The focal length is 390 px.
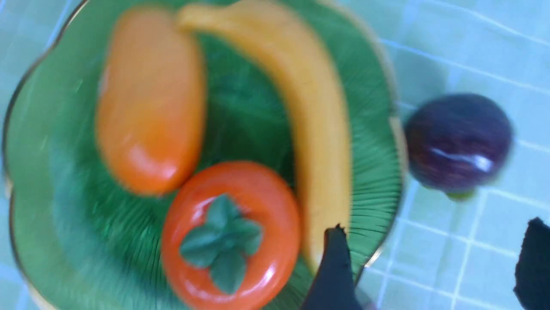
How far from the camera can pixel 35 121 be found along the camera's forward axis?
0.848ft

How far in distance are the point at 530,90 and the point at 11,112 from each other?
1.158 ft

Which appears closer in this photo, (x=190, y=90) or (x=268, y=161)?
(x=190, y=90)

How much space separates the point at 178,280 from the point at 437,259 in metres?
0.17

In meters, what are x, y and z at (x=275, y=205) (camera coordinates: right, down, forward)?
(-0.005, 0.025, 0.220)

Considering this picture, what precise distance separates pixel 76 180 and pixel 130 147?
0.08m

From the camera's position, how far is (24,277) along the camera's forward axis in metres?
0.24

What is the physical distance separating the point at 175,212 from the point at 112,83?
3.26 inches

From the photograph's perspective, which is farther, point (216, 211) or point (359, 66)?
point (359, 66)

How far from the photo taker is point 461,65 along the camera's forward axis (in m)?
0.28

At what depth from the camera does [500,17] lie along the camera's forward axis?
28.7 centimetres

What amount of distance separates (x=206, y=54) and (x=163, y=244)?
13.8cm

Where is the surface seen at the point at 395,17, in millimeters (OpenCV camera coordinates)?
(83, -107, 289)

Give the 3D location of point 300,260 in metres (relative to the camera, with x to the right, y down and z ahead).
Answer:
(0.012, 0.064, 0.256)

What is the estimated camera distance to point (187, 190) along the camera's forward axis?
0.737ft

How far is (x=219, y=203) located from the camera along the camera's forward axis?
0.711 ft

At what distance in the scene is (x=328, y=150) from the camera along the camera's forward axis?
0.22 meters

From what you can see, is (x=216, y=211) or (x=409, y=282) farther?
(x=409, y=282)

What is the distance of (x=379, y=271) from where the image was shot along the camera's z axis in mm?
271

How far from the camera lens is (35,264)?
24.8 centimetres

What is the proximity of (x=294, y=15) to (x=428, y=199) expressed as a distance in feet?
0.51
